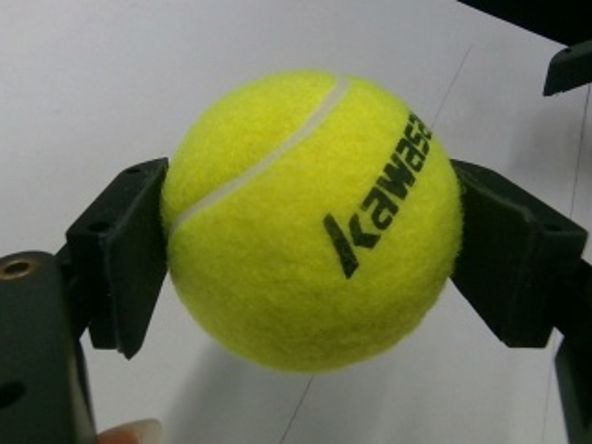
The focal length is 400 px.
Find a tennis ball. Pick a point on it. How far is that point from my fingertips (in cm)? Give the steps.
Where the fingertips would meet: at (295, 204), depth ≈ 10.8 cm
Tennis ball: at (311, 204), depth ≈ 7.4 cm
Forward = object depth - fingertip depth = 7.4 - 10.8 = -3.4 cm
Right of the fingertips ≈ 0.2 cm
Down from the fingertips ≈ 0.1 cm
Distance = sqrt(forward^2 + right^2 + down^2) = sqrt((-3.4)^2 + 0.2^2 + 0.1^2) = 3.4 cm
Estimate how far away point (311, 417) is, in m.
0.150
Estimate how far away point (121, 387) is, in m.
0.144
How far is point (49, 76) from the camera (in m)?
0.220
